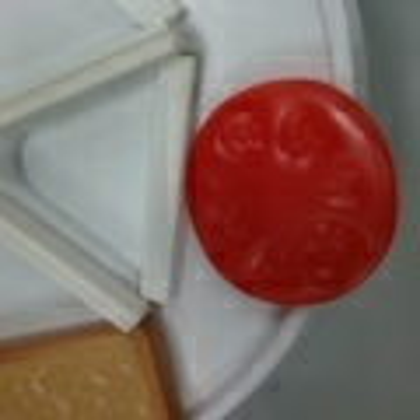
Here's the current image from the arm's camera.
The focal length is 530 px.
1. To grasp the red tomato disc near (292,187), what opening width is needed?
6.3 centimeters
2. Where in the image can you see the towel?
I can't find the towel in this picture.
